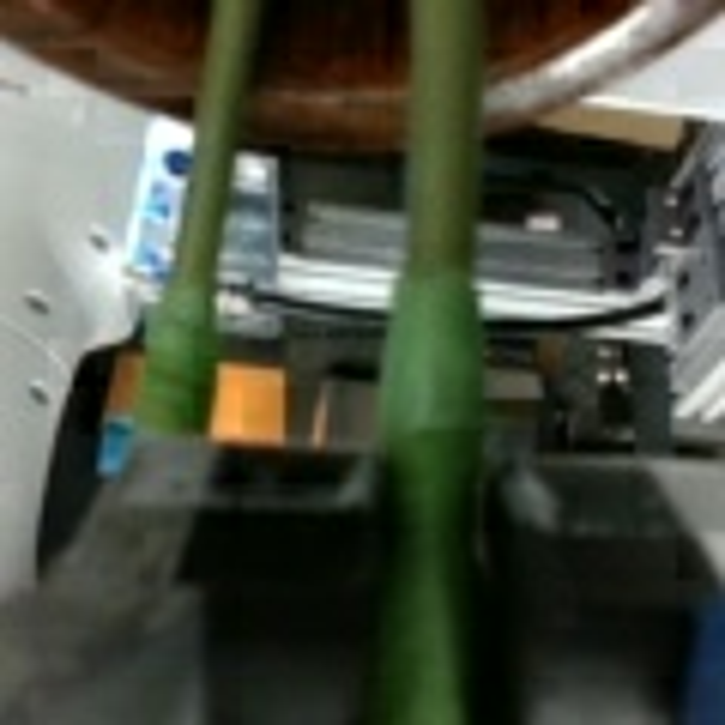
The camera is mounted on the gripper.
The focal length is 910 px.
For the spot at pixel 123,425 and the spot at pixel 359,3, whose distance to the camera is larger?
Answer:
the spot at pixel 123,425
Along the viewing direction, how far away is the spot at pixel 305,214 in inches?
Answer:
24.2 inches
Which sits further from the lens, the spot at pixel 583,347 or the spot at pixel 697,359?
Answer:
the spot at pixel 583,347
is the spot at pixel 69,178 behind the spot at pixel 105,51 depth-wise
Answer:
yes
